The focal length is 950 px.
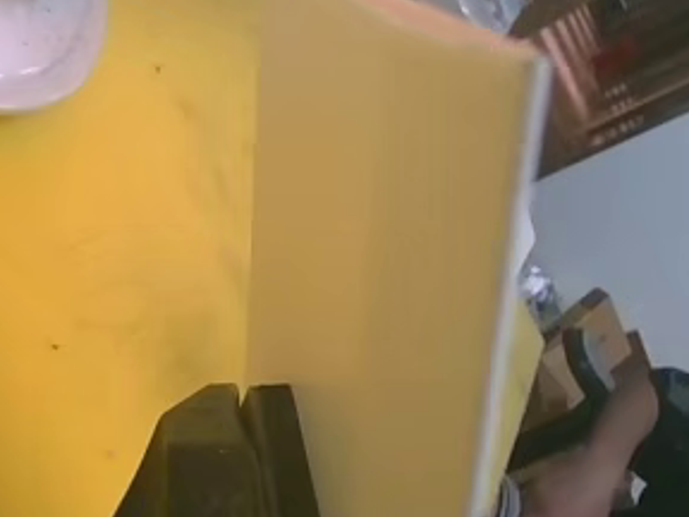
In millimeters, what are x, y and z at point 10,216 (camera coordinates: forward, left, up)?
(166, 61, 8)

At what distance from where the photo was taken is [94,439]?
16.2 centimetres

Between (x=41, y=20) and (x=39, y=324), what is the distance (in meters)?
0.061

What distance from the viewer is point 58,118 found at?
192 mm

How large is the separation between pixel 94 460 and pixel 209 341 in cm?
5.6

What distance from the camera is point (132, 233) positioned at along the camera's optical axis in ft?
0.655

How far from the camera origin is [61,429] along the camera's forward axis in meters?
0.155

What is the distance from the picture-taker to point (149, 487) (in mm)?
72

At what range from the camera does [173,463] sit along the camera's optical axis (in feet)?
0.235

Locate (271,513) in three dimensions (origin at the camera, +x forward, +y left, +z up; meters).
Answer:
(0.066, 0.005, -0.018)

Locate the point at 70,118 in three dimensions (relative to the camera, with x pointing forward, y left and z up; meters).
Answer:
(0.197, 0.058, 0.030)

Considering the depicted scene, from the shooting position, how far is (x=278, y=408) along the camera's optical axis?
0.249 ft

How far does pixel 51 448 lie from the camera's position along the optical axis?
15.1 centimetres

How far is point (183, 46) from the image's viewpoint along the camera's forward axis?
0.850ft

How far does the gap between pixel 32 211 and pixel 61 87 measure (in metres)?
0.025

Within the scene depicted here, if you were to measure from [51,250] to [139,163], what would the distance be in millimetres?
47

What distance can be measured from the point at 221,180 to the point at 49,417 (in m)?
0.107
